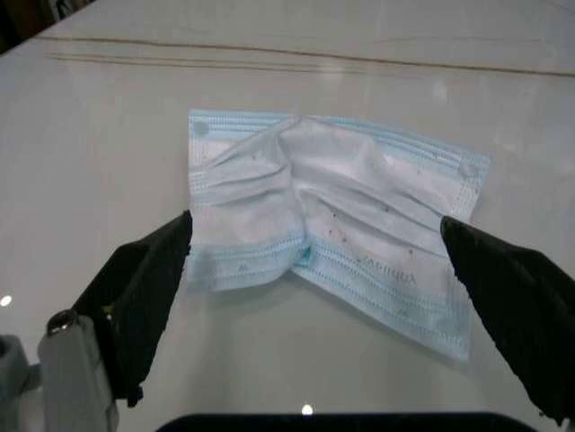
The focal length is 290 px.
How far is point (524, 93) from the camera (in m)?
0.22
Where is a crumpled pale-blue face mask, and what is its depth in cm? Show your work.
Pixel: (333, 224)
Endpoints: (316, 284), (358, 122)
Span in the image = sqrt((358 - 316)**2 + (284 - 122)**2) = 167 px
True span ~ 8.1 cm
Distance = focal length * true span / span in the image = 290 * 8.1 / 167 = 14.1 cm
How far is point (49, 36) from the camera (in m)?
0.30
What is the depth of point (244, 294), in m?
0.13
